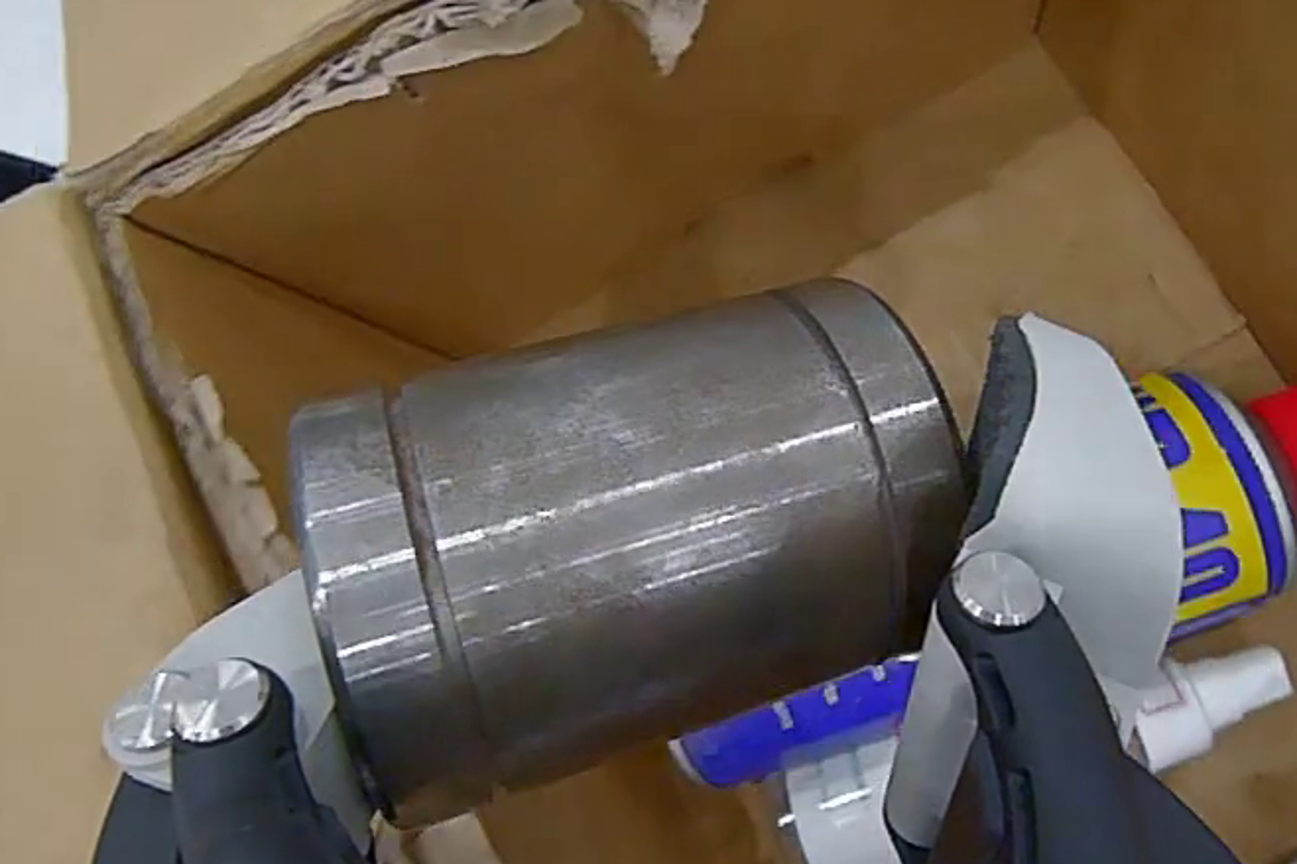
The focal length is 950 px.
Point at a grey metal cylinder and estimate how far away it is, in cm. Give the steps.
Location: (565, 552)
Endpoints: (318, 628), (957, 444)
Span in pixels = √((957 − 318)² + (628 − 444)²) = 665 px
True span ≈ 6.9 cm
Distance = focal length × true span ÷ span in pixels = 950 × 6.9 ÷ 665 = 9.9 cm
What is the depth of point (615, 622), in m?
0.100
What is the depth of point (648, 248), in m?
0.299
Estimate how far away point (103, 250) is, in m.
0.171
